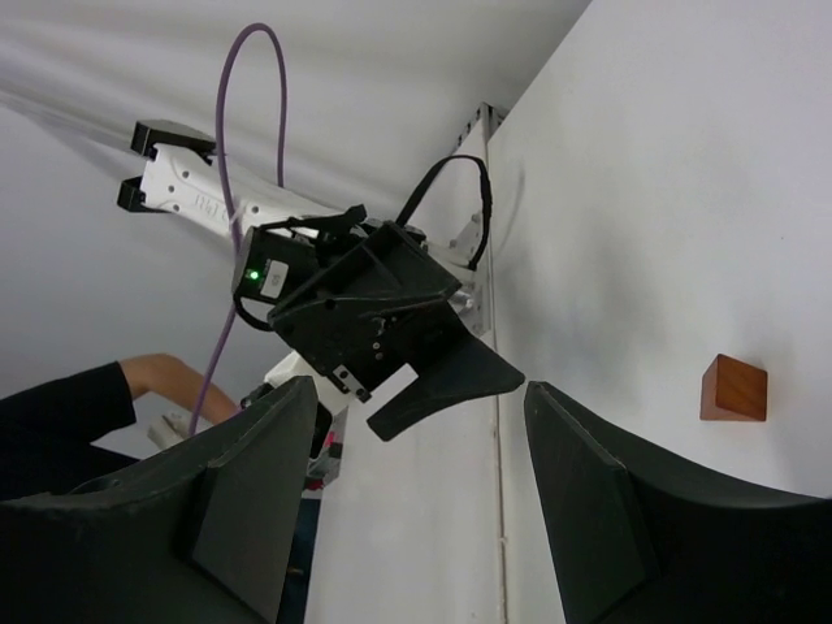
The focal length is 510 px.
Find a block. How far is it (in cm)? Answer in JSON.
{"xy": [735, 386], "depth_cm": 27.9}
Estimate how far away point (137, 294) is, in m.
1.303
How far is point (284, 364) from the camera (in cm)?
36.4
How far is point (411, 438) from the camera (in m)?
0.700
